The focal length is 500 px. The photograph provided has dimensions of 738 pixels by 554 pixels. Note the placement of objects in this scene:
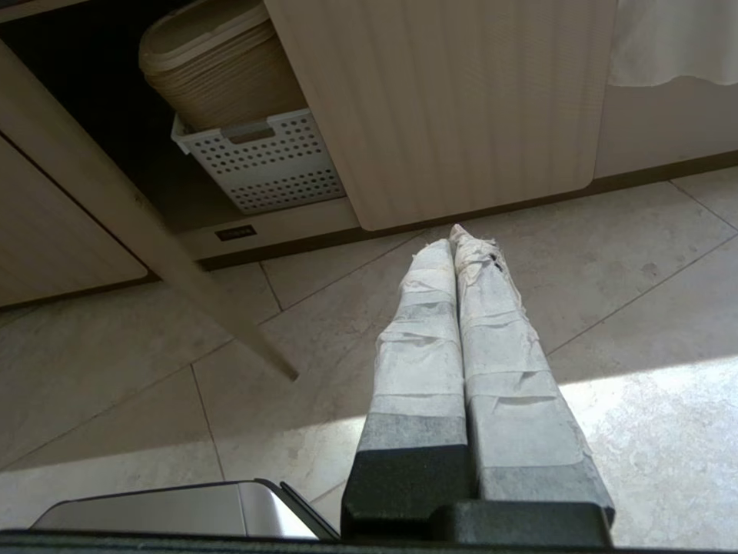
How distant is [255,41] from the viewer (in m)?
0.747

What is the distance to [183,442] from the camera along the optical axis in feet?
2.744

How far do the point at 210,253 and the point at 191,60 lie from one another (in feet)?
1.199

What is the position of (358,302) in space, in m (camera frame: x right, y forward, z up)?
(-0.016, 0.896, -0.044)

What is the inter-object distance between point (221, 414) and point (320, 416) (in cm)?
17.9

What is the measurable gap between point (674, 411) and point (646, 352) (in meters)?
0.093

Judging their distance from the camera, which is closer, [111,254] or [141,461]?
[141,461]

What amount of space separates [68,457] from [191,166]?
0.607 m

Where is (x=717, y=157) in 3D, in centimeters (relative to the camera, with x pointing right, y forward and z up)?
(61.6, 80.9, 21.2)

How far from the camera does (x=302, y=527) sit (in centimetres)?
45.6

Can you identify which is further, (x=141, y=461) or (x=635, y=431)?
(x=141, y=461)

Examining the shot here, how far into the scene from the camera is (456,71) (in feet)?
2.146

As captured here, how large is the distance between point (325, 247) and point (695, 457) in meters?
0.706

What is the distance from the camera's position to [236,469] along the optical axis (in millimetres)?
783

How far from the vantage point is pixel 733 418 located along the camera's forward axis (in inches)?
24.12

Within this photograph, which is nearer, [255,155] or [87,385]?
[255,155]

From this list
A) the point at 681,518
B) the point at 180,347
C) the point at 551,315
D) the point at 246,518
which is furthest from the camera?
the point at 180,347

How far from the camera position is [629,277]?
2.518 ft

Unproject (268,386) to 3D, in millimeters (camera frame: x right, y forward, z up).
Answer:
(-166, 850, -184)

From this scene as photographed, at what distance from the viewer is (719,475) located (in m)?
0.582

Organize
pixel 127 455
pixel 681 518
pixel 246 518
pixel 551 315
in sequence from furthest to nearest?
pixel 127 455 > pixel 551 315 > pixel 681 518 > pixel 246 518

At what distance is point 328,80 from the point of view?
0.666 metres

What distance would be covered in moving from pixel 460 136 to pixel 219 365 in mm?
572
